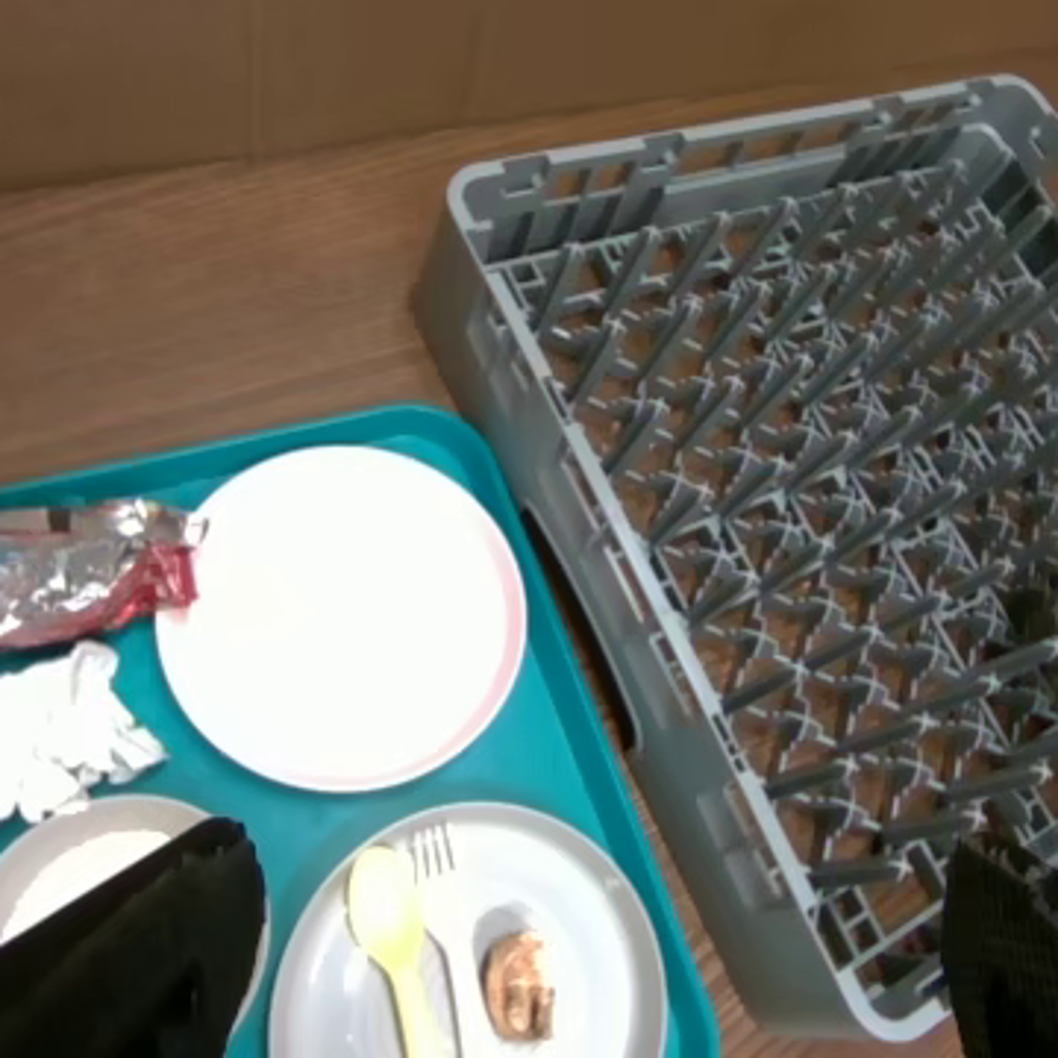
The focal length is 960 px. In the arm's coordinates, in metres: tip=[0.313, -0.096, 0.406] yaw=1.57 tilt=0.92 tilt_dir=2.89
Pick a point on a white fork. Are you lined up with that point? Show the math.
White fork: at (436, 856)
Where the gripper would land, going straight down: (336, 940)
Offset right in the image ~ 0.044 m
Offset up in the image ~ 0.039 m
Image right, in the arm's axes = (cos(yaw), sin(yaw)) = (cos(1.57), sin(1.57)) = (0.001, 1.000)
Image up, in the arm's axes = (-sin(yaw), cos(yaw)) = (-1.000, 0.001)
Move = offset right * image right + offset up * image up = 0.044 * (0.001, 1.000) + 0.039 * (-1.000, 0.001) = (-0.039, 0.044) m
Target = tip + move = (0.313, -0.096) + (-0.039, 0.044) = (0.274, -0.052) m
Length of the move = sqrt((-0.039)**2 + 0.044**2) = 0.059 m
Lined up (within 0.02 m)? 0.059 >= 0.02, so no
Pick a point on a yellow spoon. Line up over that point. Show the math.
Yellow spoon: at (383, 894)
Where the gripper would land, going straight down: (336, 940)
Offset right in the image ~ 0.019 m
Offset up in the image ~ 0.020 m
Image right, in the arm's axes = (cos(yaw), sin(yaw)) = (cos(1.57), sin(1.57)) = (0.001, 1.000)
Image up, in the arm's axes = (-sin(yaw), cos(yaw)) = (-1.000, 0.001)
Move = offset right * image right + offset up * image up = 0.019 * (0.001, 1.000) + 0.020 * (-1.000, 0.001) = (-0.020, 0.019) m
Target = tip + move = (0.313, -0.096) + (-0.020, 0.019) = (0.293, -0.077) m
Length of the move = sqrt((-0.020)**2 + 0.019**2) = 0.028 m
Lined up before moving (within 0.02 m)? 0.028 >= 0.02, so no
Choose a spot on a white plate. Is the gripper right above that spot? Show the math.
White plate: at (345, 645)
Where the gripper would land, going straight down: (336, 940)
Offset right in the image ~ -0.012 m
Offset up in the image ~ 0.143 m
Image right, in the arm's axes = (cos(yaw), sin(yaw)) = (cos(1.57), sin(1.57)) = (0.001, 1.000)
Image up, in the arm's axes = (-sin(yaw), cos(yaw)) = (-1.000, 0.001)
Move = offset right * image right + offset up * image up = -0.012 * (0.001, 1.000) + 0.143 * (-1.000, 0.001) = (-0.143, -0.012) m
Target = tip + move = (0.313, -0.096) + (-0.143, -0.012) = (0.170, -0.108) m
Length of the move = sqrt((-0.143)**2 + (-0.012)**2) = 0.144 m
Lined up (within 0.02 m)? 0.144 >= 0.02, so no
